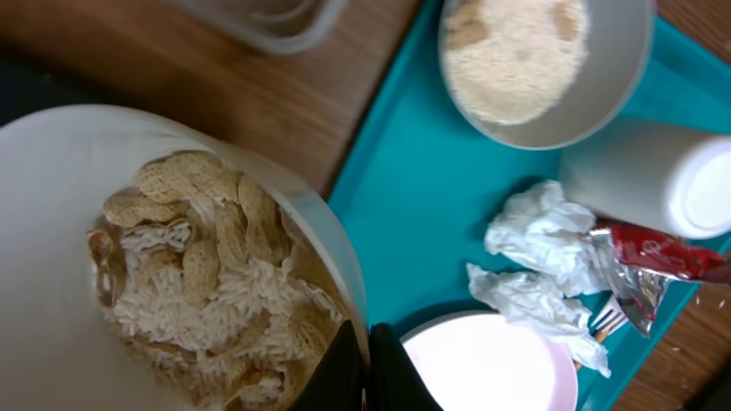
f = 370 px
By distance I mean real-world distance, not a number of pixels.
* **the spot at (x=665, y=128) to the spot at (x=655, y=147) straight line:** 1.9 cm
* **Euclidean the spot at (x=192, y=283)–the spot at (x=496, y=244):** 20.2 cm
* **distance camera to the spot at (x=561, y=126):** 23.3 cm
